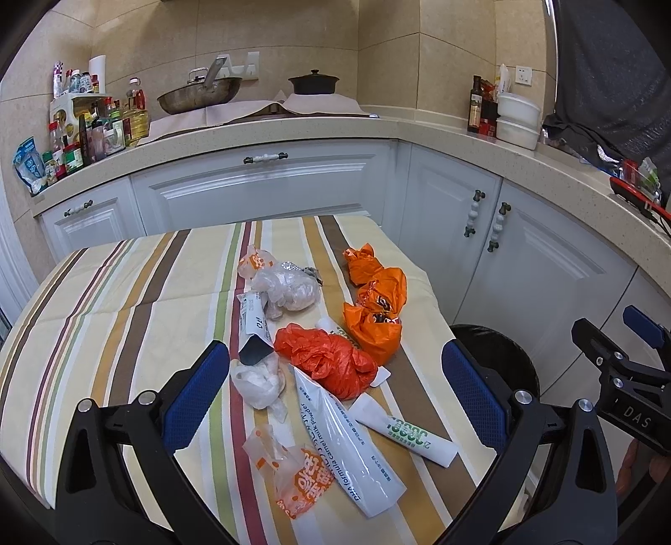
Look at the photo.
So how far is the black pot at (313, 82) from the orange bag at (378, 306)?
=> Best guess: 34.9 in.
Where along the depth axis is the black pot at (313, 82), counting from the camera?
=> 29.5 in from the camera.
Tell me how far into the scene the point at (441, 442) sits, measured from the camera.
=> Close to 6.1 in.
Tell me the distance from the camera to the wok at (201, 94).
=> About 22.9 in from the camera.
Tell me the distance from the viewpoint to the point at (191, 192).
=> It's about 23.6 in away.
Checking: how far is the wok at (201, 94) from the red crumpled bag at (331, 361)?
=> Roughly 33.1 in.
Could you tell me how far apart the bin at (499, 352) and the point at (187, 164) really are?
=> Just about 34.5 in.
